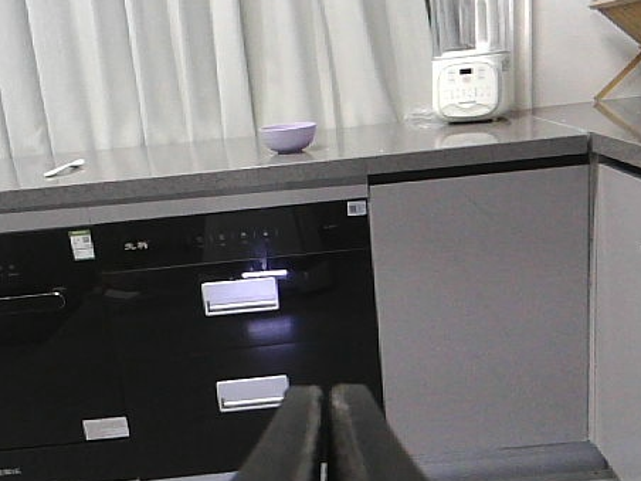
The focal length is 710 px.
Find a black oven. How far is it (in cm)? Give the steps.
Location: (238, 305)
Edge pixels: (118, 352), (376, 325)
Size in pixels = √((376 - 118)² + (352 - 325)²) = 259 px
Real size ≈ 55.8 cm
Distance from the camera = focal length × real size / size in pixels = 710 × 55.8 / 259 = 153.0 cm
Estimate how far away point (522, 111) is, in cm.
185.3
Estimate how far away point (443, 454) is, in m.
1.614
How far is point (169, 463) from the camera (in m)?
1.608
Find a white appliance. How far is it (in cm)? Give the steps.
Location: (468, 91)
Edge pixels: (433, 46), (511, 45)
Size in pixels = √((511 - 433)² + (46 - 45)²) = 78 px
Real size ≈ 18.9 cm
Distance from the camera = focal length × real size / size in pixels = 710 × 18.9 / 78 = 172.0 cm
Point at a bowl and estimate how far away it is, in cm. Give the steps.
Location: (287, 138)
Edge pixels: (261, 137), (314, 137)
Size in pixels = 314 - 261 = 53 px
Real size ≈ 11.9 cm
Distance from the camera = focal length × real size / size in pixels = 710 × 11.9 / 53 = 159.4 cm
